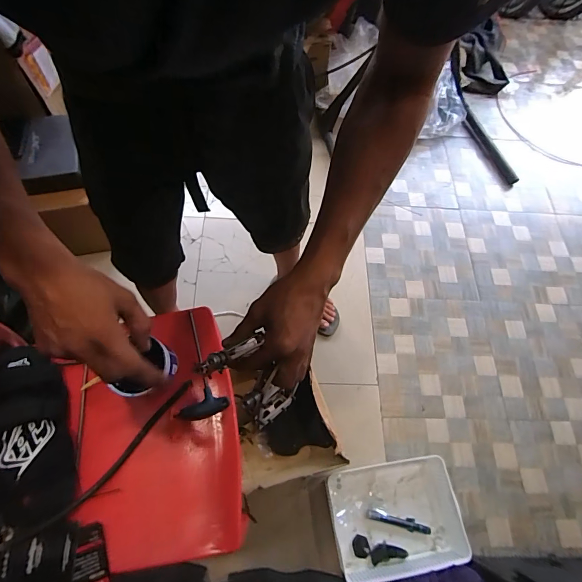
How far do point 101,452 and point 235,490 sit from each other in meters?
0.24

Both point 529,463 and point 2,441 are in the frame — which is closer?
point 2,441

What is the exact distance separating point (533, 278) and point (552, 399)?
0.45 metres

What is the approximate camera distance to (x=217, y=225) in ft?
4.33

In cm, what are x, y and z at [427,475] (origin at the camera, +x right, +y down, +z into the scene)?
(39.0, 52.7, 102.9)

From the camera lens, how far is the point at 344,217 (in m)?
0.39

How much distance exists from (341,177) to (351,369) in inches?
34.47

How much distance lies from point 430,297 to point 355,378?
0.42m

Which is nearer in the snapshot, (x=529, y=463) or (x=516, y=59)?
(x=529, y=463)

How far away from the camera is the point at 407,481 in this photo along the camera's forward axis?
3.390 ft

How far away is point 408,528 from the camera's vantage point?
98.2 centimetres

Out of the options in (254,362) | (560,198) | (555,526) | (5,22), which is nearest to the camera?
(254,362)

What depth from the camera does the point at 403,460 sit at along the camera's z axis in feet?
3.48

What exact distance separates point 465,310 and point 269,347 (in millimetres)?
1111

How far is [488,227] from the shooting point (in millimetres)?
1460

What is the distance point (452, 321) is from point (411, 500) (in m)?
0.59

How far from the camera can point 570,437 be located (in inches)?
45.47

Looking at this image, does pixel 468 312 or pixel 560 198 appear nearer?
pixel 468 312

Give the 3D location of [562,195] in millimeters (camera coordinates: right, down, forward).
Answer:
(1177, -413, 1602)

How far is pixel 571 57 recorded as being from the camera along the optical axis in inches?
78.38

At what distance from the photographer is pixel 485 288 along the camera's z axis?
133.7cm

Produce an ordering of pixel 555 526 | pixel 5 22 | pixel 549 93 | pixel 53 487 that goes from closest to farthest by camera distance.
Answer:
pixel 53 487, pixel 5 22, pixel 555 526, pixel 549 93

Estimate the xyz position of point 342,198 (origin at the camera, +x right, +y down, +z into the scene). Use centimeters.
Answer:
(5.6, -10.0, 39.3)
